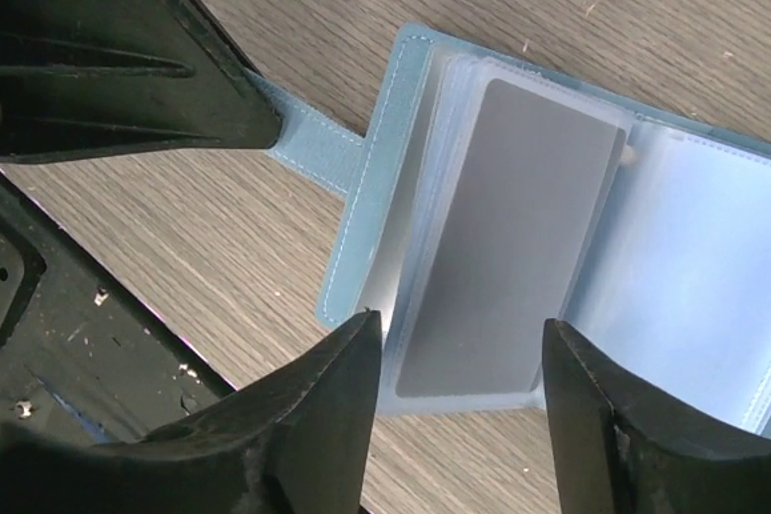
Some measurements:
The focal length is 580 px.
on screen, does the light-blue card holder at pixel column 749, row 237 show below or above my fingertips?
Above
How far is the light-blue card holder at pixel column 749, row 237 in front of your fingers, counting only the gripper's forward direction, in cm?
Approx. 3.0 centimeters
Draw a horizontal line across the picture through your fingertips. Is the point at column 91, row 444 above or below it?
Below
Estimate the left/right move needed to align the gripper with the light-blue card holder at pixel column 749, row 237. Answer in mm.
84 millimeters right
